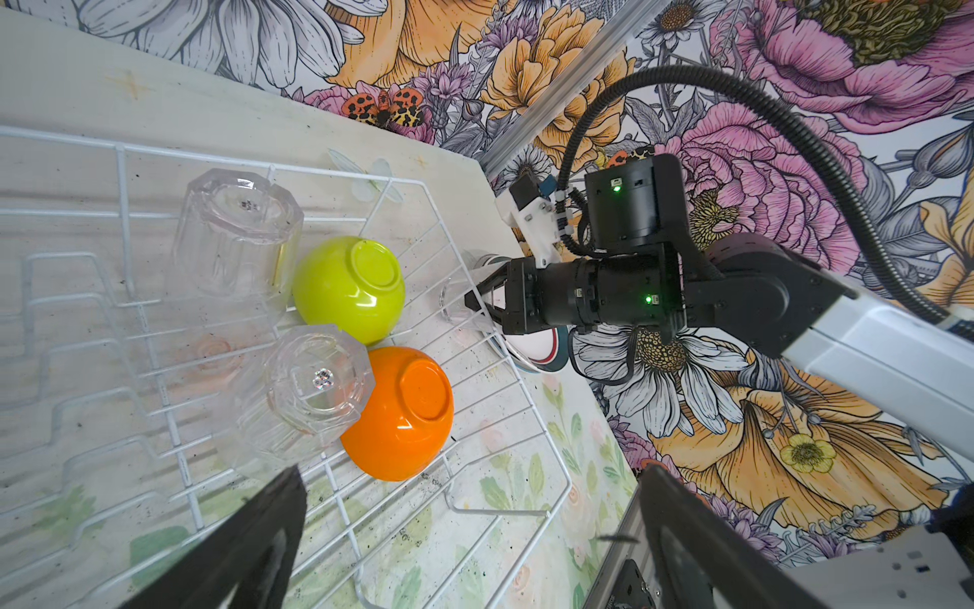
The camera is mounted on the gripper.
Will moving the gripper forward by 270 mm undershoot the orange bowl at (x=393, y=442) at the fingertips? (yes/no)
Answer: no
Is the lime-green bowl at (x=350, y=286) placed to the right of the hand? (yes/no)
Answer: no
To avoid the orange bowl at (x=393, y=442), does the gripper go right or left?
Answer: right
Picture the gripper moving 300 mm forward the way it points: would its fingertips end up short of the lime-green bowl at (x=350, y=286)? (yes/no)
Answer: no
To reach the orange bowl at (x=393, y=442) in this image, which way should the lime-green bowl at (x=350, y=286) go vertically?
Answer: down
